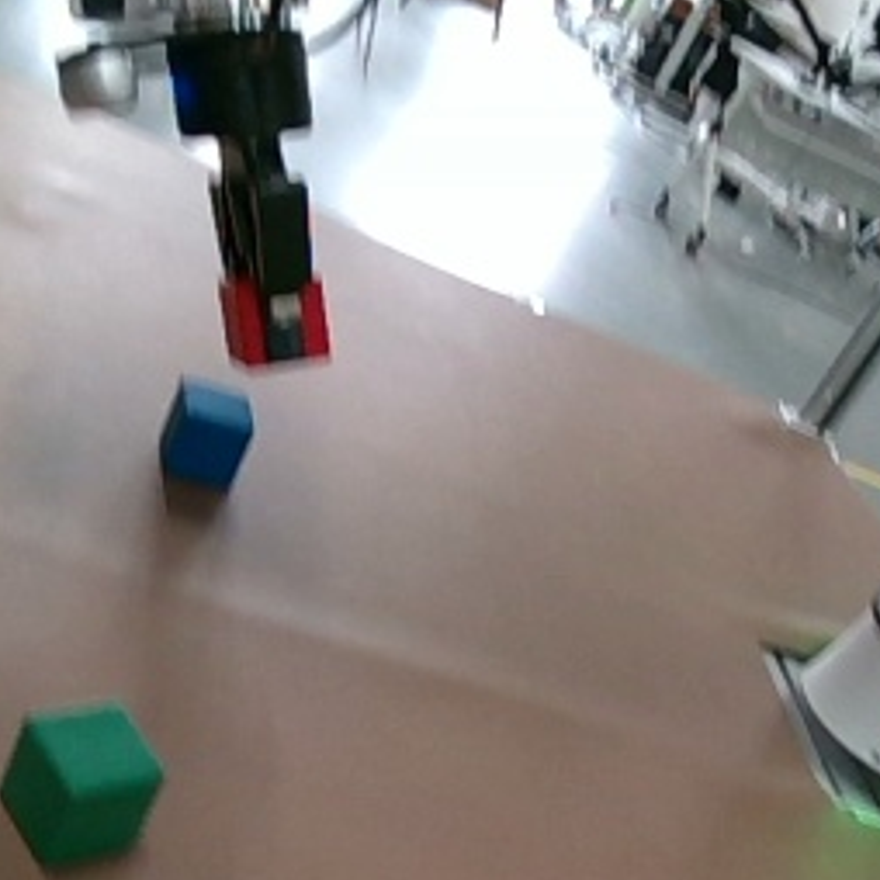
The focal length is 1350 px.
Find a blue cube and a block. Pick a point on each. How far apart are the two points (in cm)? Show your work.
Blue cube: at (206, 424), depth: about 92.3 cm
Block: at (84, 777), depth: about 61.1 cm
Gap across the image: about 19.7 cm
Depth gap = 92.3 - 61.1 = 31.2 cm
Straight-line distance = sqrt(gap across the image^2 + depth gap^2) = sqrt(19.7^2 + 31.2^2) = 36.9 cm
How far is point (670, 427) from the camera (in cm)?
153.3
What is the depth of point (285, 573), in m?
0.911
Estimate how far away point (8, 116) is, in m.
1.375
